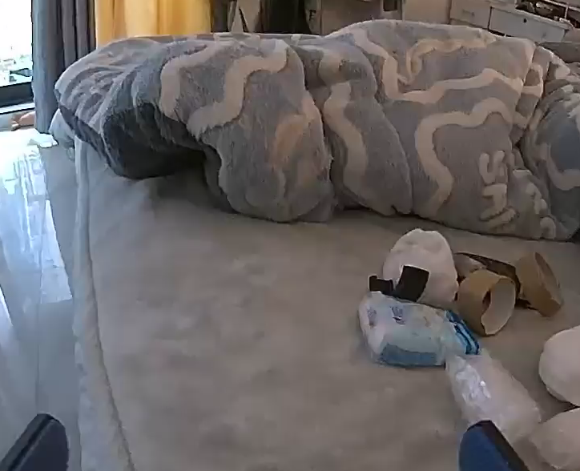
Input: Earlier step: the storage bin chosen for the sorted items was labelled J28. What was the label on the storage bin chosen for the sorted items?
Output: The storage bin was labelled J28.
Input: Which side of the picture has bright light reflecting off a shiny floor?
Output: The bright reflections on the floor are on the left side.
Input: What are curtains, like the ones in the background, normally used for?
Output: They are used to cover windows, blocking light and giving privacy.
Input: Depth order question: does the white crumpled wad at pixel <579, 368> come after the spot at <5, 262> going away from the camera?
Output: no
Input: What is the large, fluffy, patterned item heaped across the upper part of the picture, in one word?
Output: Blanket
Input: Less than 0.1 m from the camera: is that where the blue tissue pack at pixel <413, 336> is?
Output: no
